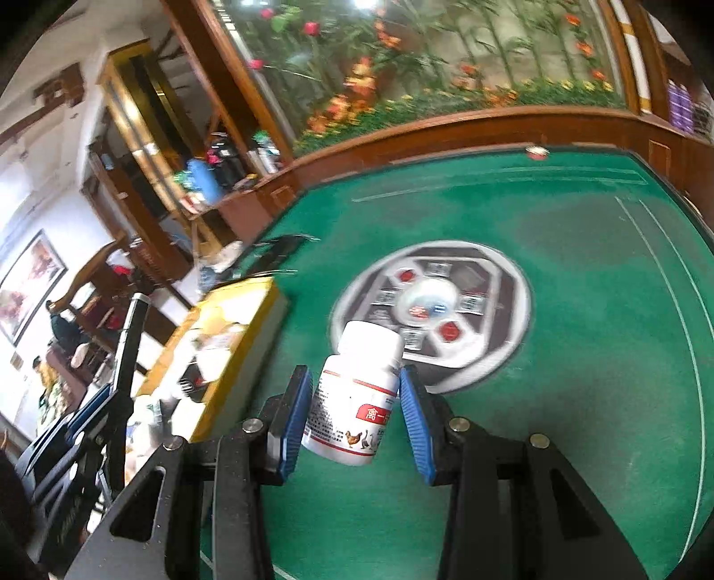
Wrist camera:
**What's the depth of the white pill bottle at (357, 393) in this frame? Tell me briefly.**
About 103 millimetres.

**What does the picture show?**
A gripper holds a small white bottle with a red and white label above a green mahjong-style table in a cluttered room.

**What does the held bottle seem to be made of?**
It seems to be made of plastic.

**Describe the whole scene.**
A black gripper with blue pads holds a white bottle over a green-topped table with a round panel and dice at its center. To the left are an open container full of items, a wooden chair and a framed picture on a white wall. Behind the table is a wood-trimmed panel decorated with plants and flowers.

